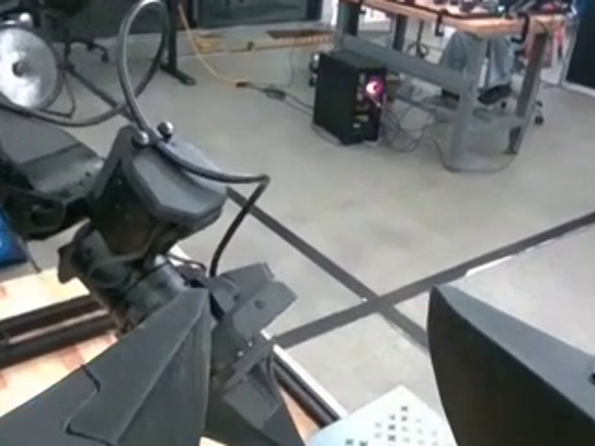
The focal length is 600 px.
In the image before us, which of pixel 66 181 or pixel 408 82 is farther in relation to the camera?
pixel 408 82

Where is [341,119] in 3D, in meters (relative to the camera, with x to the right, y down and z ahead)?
(0.264, -0.638, 3.746)

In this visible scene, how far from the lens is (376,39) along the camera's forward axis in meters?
3.947

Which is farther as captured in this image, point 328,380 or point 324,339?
point 324,339

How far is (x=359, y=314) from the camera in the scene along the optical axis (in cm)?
229.1

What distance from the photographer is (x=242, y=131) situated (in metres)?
3.860

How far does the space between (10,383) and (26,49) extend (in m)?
3.303

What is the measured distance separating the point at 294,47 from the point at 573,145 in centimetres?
260.2

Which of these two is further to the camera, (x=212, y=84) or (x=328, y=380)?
(x=212, y=84)

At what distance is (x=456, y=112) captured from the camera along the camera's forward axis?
351.2cm

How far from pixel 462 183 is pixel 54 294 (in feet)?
9.478

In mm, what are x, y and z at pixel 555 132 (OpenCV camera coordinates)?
(1795, -634, 4284)

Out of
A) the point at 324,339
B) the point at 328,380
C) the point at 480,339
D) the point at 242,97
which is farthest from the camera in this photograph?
the point at 242,97

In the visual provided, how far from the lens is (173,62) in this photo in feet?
15.833

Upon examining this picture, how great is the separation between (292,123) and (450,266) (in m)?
1.767

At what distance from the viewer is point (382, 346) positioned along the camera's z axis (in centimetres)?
214.1

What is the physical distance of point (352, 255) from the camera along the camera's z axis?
2.651 meters

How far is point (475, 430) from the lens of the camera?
0.091 metres

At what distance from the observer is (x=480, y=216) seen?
3.076 metres

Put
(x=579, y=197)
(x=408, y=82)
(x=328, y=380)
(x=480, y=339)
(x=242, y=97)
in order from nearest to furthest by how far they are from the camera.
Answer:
(x=480, y=339)
(x=328, y=380)
(x=579, y=197)
(x=408, y=82)
(x=242, y=97)

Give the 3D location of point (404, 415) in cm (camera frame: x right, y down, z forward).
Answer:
(8.9, 16.2, 51.5)

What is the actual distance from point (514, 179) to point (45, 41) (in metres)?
2.877

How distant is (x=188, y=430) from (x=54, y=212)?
13.11 inches
